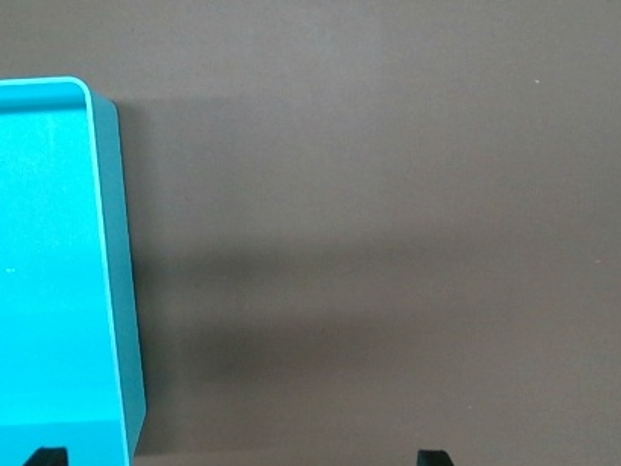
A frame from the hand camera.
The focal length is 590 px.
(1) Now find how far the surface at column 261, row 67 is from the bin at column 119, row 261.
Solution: about 204mm
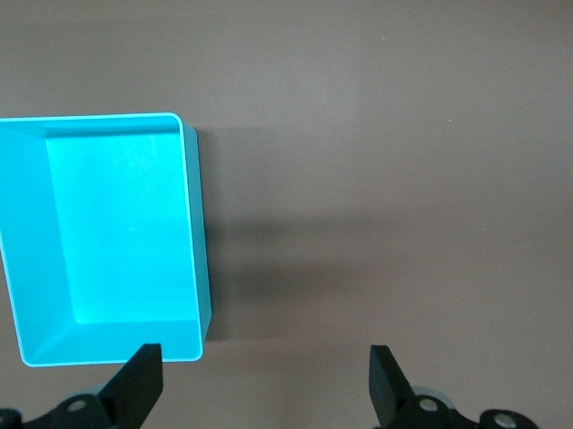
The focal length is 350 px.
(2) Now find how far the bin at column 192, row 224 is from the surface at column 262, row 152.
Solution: about 151mm
